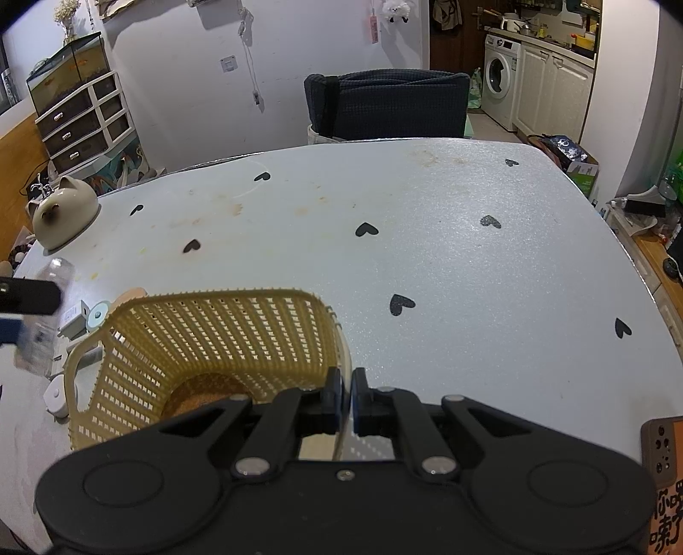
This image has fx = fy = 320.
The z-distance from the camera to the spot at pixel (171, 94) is 885mm.
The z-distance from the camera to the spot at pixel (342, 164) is 482mm.
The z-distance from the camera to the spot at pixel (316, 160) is 497mm.
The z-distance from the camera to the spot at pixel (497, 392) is 237mm.
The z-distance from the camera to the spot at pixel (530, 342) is 262mm.
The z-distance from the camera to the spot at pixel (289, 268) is 347mm.
